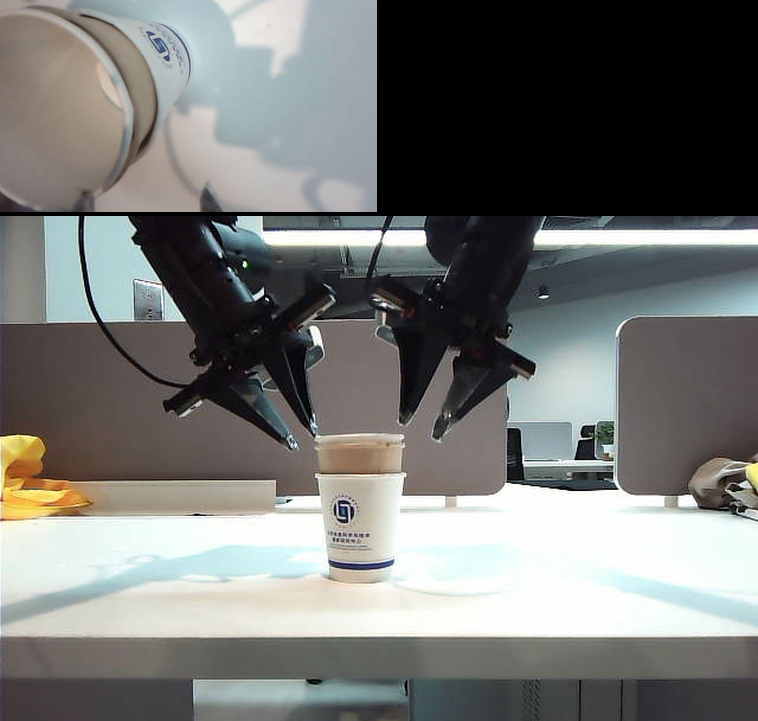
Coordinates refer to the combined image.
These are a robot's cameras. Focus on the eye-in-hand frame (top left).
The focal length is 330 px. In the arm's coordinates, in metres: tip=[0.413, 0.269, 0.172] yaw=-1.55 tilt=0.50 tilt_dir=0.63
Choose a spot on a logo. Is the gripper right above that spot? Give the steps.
Logo: at (162, 45)
Spot straight below the gripper: (225, 96)
Error right in the image ~ -0.020 m
Error up in the image ~ 0.036 m
Image right, in the arm's axes = (cos(yaw), sin(yaw)) = (cos(-1.55), sin(-1.55)) = (0.021, -1.000)
Image up, in the arm's axes = (-sin(yaw), cos(yaw)) = (1.000, 0.021)
Move = error right * image right + error up * image up = -0.020 * (0.021, -1.000) + 0.036 * (1.000, 0.021) = (0.036, 0.021) m
New position = tip + move = (0.413, 0.269) + (0.036, 0.021) = (0.449, 0.290) m
Distance to move = sqrt(0.036**2 + 0.021**2) = 0.042 m
Lined up (within 0.02 m)? 0.042 >= 0.02, so no
